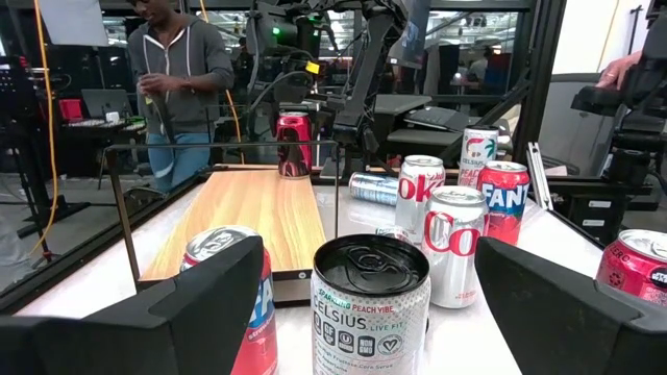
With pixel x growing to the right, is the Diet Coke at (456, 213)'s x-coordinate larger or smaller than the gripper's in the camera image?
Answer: larger
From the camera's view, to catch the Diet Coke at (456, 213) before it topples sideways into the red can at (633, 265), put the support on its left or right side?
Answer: right
